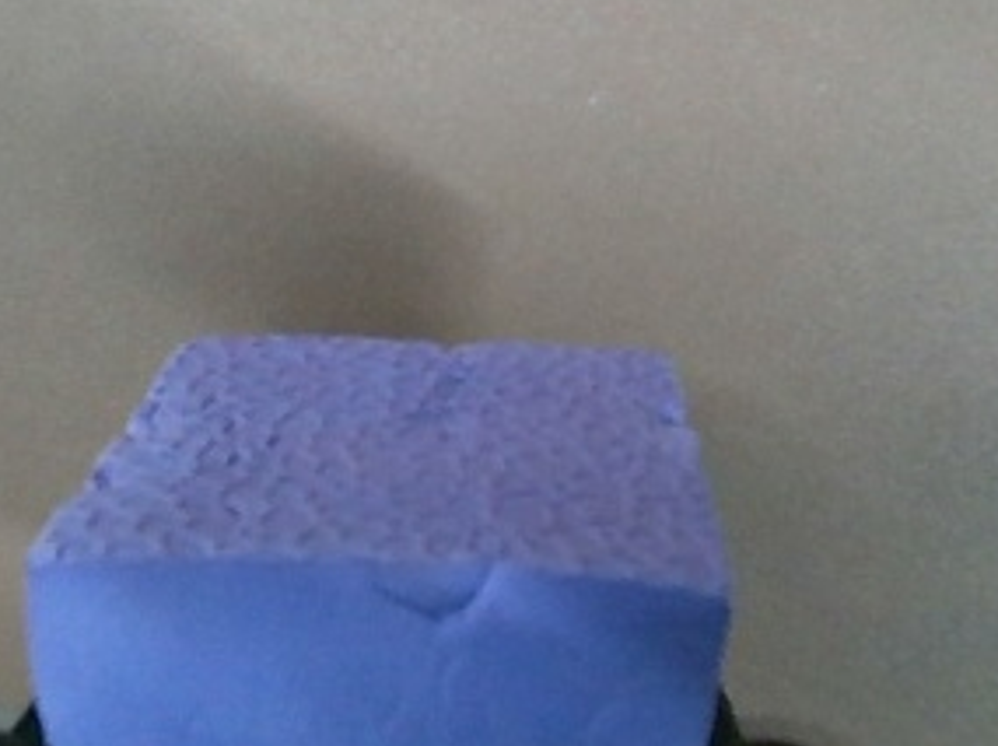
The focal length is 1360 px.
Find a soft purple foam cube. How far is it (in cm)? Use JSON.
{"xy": [379, 600], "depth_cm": 11.3}
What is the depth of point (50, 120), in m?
0.205
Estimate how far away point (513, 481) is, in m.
0.131
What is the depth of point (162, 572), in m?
0.114
